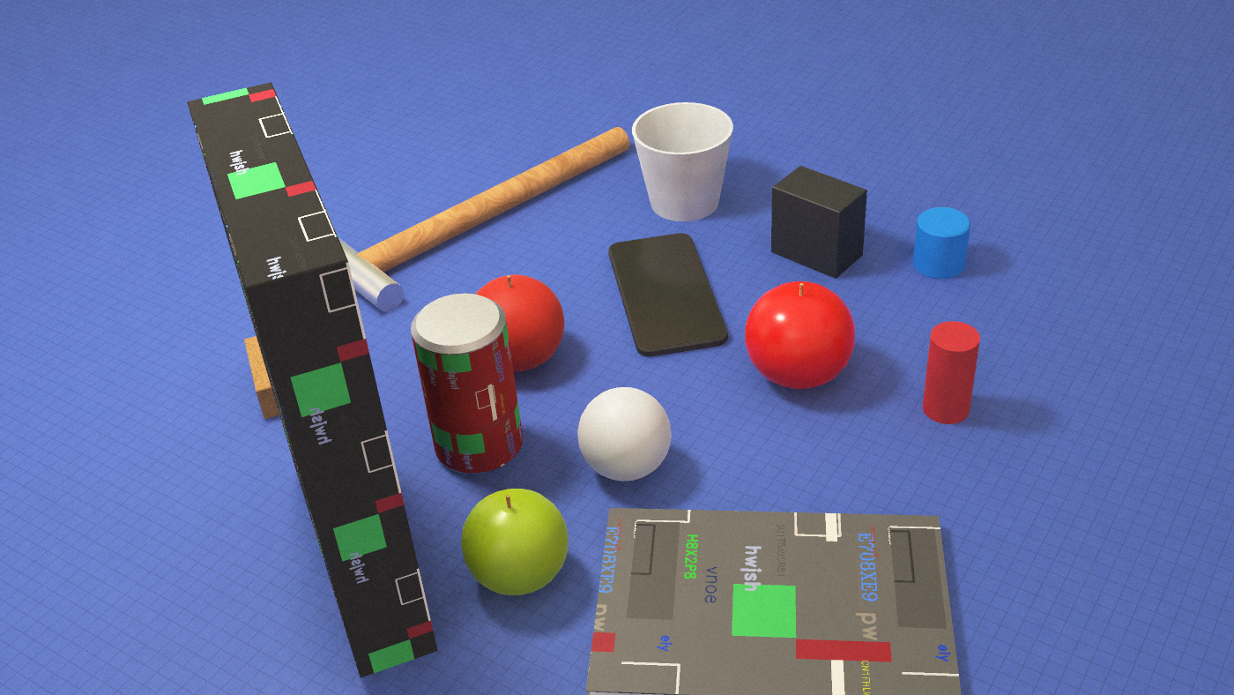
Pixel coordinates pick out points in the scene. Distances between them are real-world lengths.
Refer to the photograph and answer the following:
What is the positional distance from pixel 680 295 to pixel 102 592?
1.637ft

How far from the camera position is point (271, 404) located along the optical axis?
1042 mm

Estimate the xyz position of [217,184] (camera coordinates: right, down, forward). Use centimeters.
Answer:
(-21.6, -8.8, 73.1)

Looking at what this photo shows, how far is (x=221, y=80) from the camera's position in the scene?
4.882 ft

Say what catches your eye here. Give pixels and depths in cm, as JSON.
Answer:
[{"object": "can", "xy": [468, 382], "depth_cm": 92.7}, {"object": "cup", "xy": [683, 174], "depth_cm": 118.0}]

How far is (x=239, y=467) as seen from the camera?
1008 millimetres

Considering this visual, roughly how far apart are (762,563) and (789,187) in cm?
37.0

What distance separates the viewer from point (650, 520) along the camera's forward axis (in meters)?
0.927

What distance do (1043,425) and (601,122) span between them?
1.890ft

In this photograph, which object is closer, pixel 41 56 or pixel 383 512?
pixel 383 512

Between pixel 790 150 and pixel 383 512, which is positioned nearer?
pixel 383 512

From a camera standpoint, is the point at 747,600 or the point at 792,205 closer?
the point at 747,600

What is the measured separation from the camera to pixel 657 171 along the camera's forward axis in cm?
118.7

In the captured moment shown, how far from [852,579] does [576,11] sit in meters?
0.900

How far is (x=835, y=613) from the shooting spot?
0.856m

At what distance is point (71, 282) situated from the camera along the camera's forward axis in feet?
3.959

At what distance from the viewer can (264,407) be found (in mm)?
1042

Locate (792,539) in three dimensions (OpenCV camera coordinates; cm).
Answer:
(11.8, 12.9, 90.6)
